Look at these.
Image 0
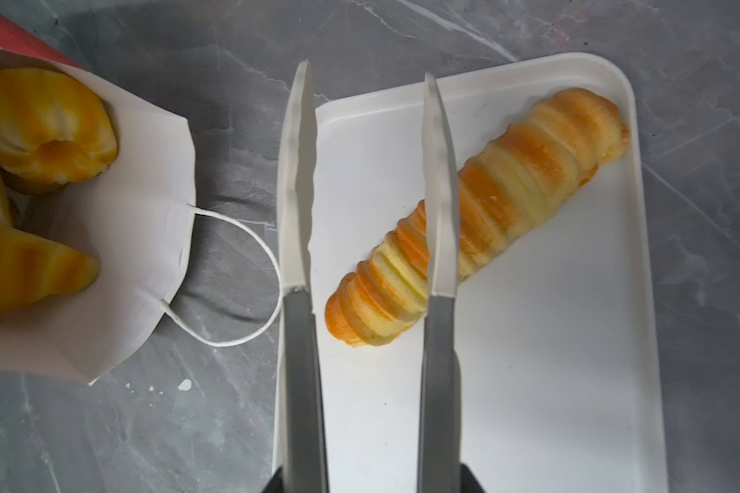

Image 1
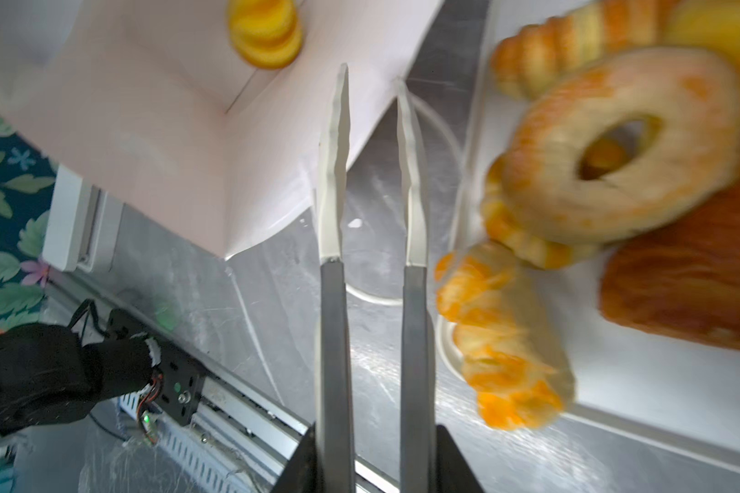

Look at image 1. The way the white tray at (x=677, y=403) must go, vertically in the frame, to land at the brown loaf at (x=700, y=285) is up.
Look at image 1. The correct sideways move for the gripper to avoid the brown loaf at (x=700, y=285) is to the left.
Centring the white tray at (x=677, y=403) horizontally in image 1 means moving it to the left.
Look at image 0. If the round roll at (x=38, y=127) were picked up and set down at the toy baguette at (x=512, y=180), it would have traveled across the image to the right.
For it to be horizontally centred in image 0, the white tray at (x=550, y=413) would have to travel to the left.
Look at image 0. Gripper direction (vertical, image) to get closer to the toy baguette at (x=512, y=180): up.
